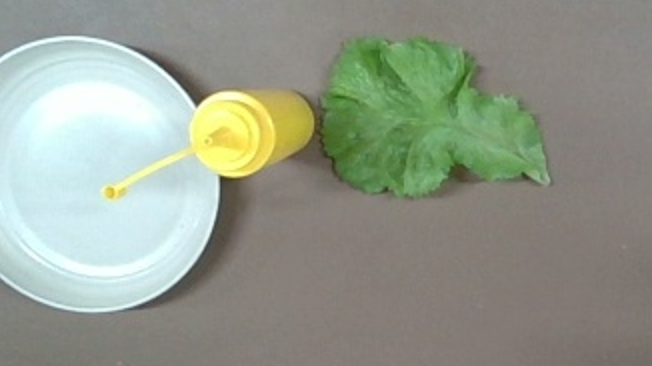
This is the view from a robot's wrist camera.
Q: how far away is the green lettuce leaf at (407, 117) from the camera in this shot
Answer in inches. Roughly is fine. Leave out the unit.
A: 22
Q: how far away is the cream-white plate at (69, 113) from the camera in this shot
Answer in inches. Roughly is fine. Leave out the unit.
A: 22
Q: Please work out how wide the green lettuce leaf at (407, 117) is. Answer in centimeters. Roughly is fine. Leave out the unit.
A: 10
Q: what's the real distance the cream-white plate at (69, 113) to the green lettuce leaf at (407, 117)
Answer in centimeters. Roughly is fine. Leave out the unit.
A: 25
